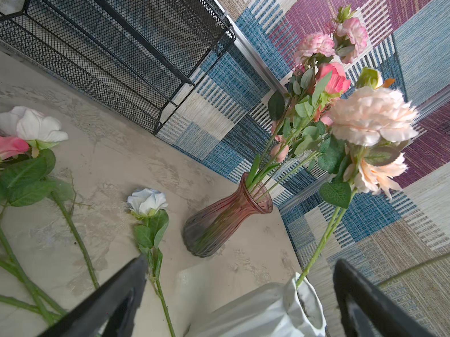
Suppose a leash fixed at the camera lets a toy go as far as the pale rose at pixel x=375, y=114 at most. Could the toy get to the pink rose at pixel x=339, y=84?
A) yes
B) no
B
If you faced the camera, which of your ears, right or left, would be farther from the pink rose at pixel x=339, y=84?
A) right
B) left
A
